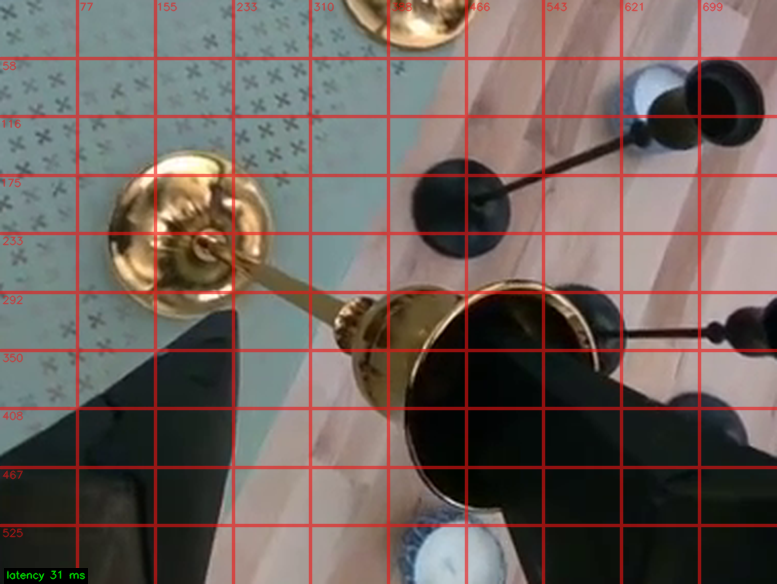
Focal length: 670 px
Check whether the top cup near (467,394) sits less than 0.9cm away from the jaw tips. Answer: No.
